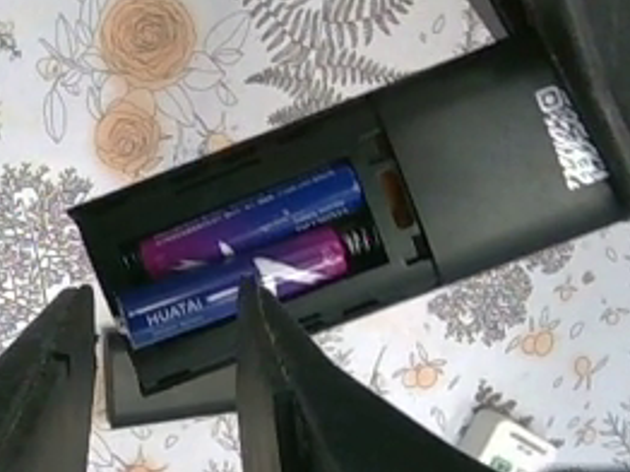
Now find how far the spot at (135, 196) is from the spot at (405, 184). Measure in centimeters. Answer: 5
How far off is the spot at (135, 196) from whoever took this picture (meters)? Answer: 0.18
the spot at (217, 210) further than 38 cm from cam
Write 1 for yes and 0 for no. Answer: 0
